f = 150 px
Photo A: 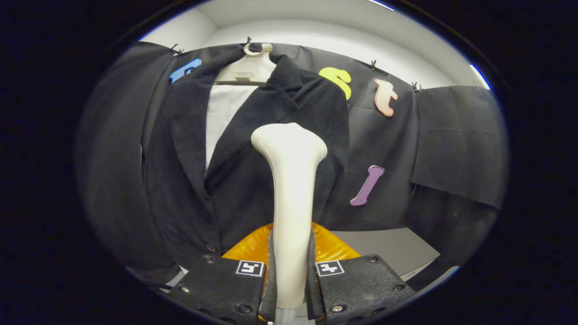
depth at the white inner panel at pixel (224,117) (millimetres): 217
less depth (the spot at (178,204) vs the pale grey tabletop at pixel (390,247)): spot at (178,204)
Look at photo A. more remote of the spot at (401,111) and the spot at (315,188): spot at (401,111)
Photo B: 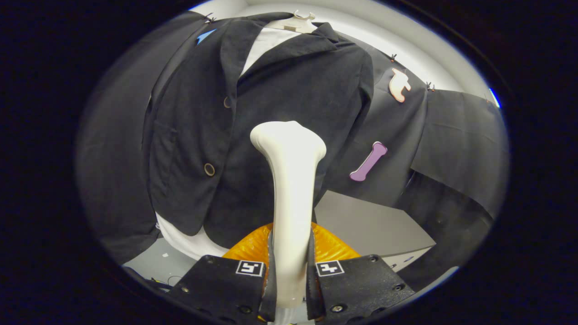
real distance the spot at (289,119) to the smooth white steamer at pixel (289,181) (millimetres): 136
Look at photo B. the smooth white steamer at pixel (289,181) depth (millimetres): 119
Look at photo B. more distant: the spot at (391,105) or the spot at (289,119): spot at (391,105)
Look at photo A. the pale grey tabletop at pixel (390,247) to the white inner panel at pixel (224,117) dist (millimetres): 670
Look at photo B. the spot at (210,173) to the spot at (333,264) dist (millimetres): 221
